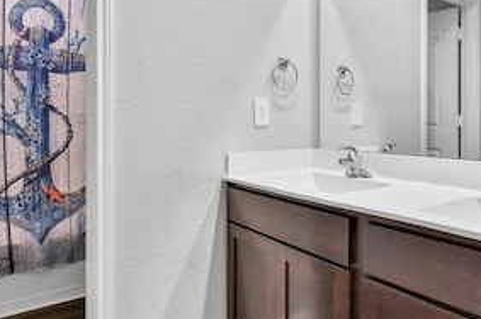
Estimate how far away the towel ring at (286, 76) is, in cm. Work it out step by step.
Edges: (285, 57), (285, 95)
Physical span ≈ 18.6 cm
Span in pixels = 95 - 57 = 38 px
Focal length ≈ 410 px
Distance from the camera = focal length * physical span / span in pixels = 410 * 18.6 / 38 = 200.7 cm
